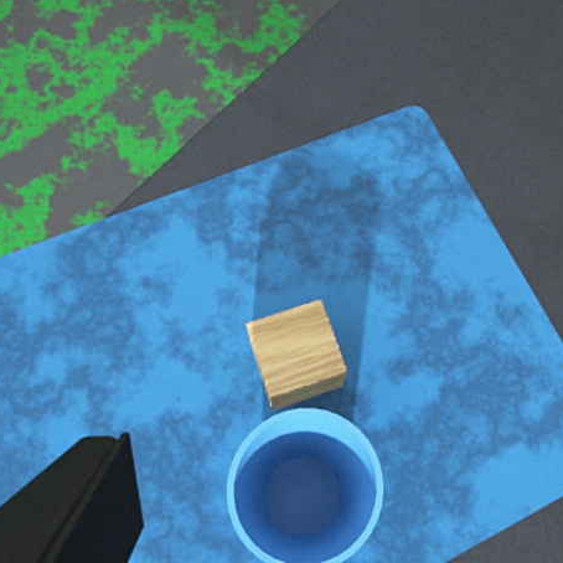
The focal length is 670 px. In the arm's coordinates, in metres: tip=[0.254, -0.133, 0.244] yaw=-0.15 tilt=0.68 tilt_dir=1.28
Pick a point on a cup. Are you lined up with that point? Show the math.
Cup: pixel (305, 489)
Going straight down, the gripper lands at: (312, 507)
Gap right in the picture ≈ -0.004 m
Gap up in the picture ≈ 0.011 m
Picture right, in the arm's axes = (cos(yaw), sin(yaw)) = (cos(-0.15), sin(-0.15)) = (0.989, -0.149)
Picture up, in the arm's axes = (-sin(yaw), cos(yaw)) = (0.149, 0.989)
Move = gap right × picture right + gap up × picture up = -0.004 × (0.989, -0.149) + 0.011 × (0.149, 0.989) = (-0.002, 0.011) m
Goal = tip + move = (0.254, -0.133) + (-0.002, 0.011) = (0.252, -0.122) m
Length of the move = √((-0.002)² + 0.011²) = 0.011 m
Lined up (within 0.02 m)? 0.011 < 0.02, so yes
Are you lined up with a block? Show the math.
Block: pixel (297, 354)
Going straight down, the gripper lands at: (312, 507)
Gap right in the picture ≈ -0.009 m
Gap up in the picture ≈ 0.082 m
Picture right, in the arm's axes = (cos(yaw), sin(yaw)) = (cos(-0.15), sin(-0.15)) = (0.989, -0.149)
Picture up, in the arm's axes = (-sin(yaw), cos(yaw)) = (0.149, 0.989)
Move = gap right × picture right + gap up × picture up = -0.009 × (0.989, -0.149) + 0.082 × (0.149, 0.989) = (0.003, 0.082) m
Goal = tip + move = (0.254, -0.133) + (0.003, 0.082) = (0.257, -0.051) m
Length of the move = √(0.003² + 0.082²) = 0.082 m
Lined up (within 0.02 m)? 0.082 ≥ 0.02, so no
